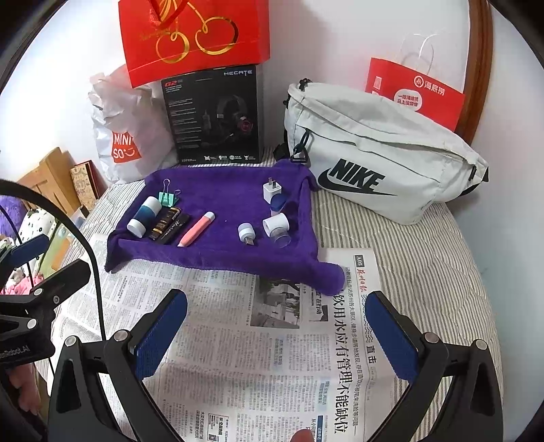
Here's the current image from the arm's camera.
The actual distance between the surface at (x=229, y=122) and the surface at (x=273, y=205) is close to 8.9 inches.
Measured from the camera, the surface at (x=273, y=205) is 12.6 inches away.
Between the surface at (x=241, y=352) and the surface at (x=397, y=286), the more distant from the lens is the surface at (x=397, y=286).
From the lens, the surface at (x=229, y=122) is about 15.4 inches away.
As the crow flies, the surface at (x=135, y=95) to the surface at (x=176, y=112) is 4.3 inches.
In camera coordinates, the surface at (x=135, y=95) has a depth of 11.4 inches.
